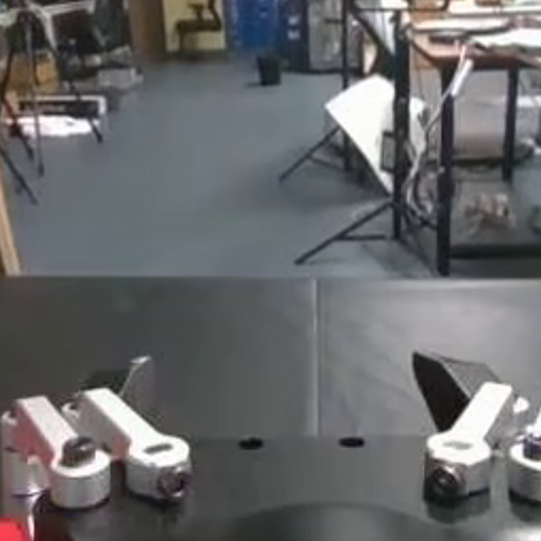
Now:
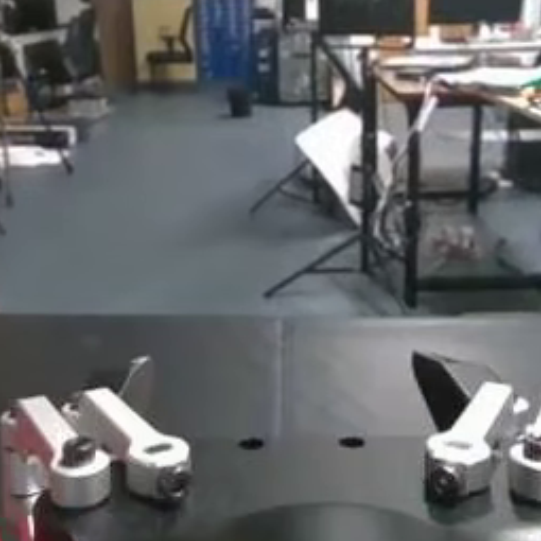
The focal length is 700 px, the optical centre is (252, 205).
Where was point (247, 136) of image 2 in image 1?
[276, 104]
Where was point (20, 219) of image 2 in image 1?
[51, 187]
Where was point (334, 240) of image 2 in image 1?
[365, 208]
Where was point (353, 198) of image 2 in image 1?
[385, 164]
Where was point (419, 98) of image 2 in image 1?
[453, 62]
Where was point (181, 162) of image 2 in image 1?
[211, 130]
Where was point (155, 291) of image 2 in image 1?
[186, 259]
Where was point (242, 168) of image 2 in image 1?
[272, 136]
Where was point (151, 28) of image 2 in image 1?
out of view
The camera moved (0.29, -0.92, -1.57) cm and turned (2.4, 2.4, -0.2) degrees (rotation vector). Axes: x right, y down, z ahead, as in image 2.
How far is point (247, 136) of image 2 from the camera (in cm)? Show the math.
In image 1: (276, 104)
Lens distortion: small
Corrected for the turn = (276, 104) rotated by (-2.4, -2.4, 0.2) degrees = (247, 134)
Disparity in y = 134 - 136 = -2 px, too small to triangulate
Estimated depth ≈ 526.9 cm
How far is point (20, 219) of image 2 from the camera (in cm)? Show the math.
In image 1: (51, 187)
Lens distortion: small
Corrected for the turn = (51, 187) rotated by (-2.4, -2.4, 0.2) degrees = (19, 216)
Disparity in y = 216 - 219 = -3 px, too small to triangulate
Estimated depth ≈ 360.8 cm
